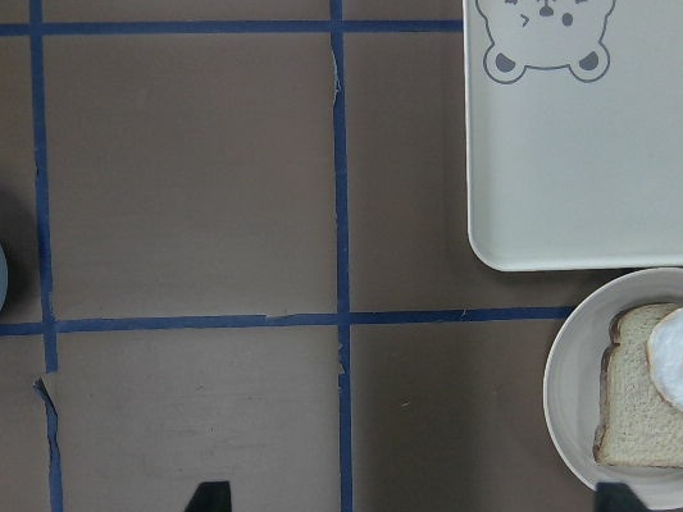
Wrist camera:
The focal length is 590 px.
**Suppose the image is cut down the middle and the two halves trade places. Would the plate at x=582, y=339 then sit in the right-hand half?**
no

**Which side should I shove the plate at x=582, y=339 from, right or left, so it slides out of the frame across the closer side edge?**
left

